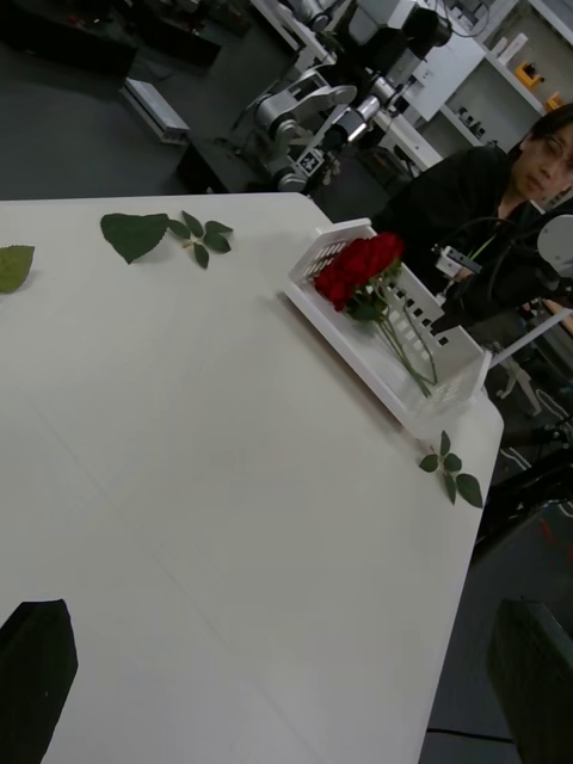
The estimated width of the serrated leaf at (130, 236) is 6.7 centimeters.
The serrated leaf at (130, 236) is at a depth of 60.6 centimeters.
From the viewpoint of this photo, the red flower at (358, 260) is 78.2 centimeters away.
